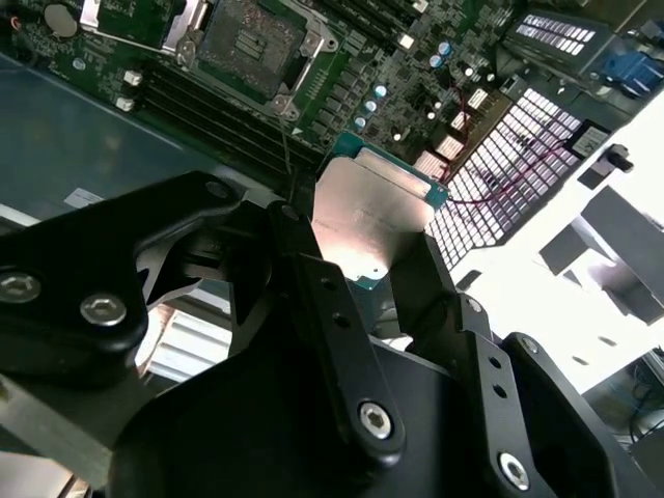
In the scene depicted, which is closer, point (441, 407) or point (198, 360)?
point (441, 407)

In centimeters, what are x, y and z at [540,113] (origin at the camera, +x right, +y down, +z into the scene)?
(11.9, -7.6, 23.1)

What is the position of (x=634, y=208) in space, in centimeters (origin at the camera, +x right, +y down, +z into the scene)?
(22.6, -2.9, 30.2)

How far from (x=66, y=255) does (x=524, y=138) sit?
23.5cm

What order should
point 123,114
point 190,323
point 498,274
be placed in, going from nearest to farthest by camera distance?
point 498,274
point 123,114
point 190,323

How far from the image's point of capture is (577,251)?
34.7cm

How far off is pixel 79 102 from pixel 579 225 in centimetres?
41.8

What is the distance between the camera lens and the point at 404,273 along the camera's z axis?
14.9cm

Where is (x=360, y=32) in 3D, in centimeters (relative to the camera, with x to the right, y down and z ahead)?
(2.0, -14.2, 27.1)

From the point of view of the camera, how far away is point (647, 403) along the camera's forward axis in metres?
1.850

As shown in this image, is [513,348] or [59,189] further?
[59,189]

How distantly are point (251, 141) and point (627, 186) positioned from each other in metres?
0.317

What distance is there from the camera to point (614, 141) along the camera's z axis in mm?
159

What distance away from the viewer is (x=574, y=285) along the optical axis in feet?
1.375

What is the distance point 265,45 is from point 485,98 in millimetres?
154

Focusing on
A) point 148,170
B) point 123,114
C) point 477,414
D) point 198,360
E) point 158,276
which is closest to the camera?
point 477,414

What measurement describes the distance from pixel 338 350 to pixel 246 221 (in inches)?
1.95

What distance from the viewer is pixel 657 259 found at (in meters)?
0.264

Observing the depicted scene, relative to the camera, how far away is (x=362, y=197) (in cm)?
14.5

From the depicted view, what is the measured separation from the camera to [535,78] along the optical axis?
251 millimetres

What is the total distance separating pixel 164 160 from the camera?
293 millimetres

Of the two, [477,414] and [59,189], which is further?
[59,189]

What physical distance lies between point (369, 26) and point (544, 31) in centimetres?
10.5
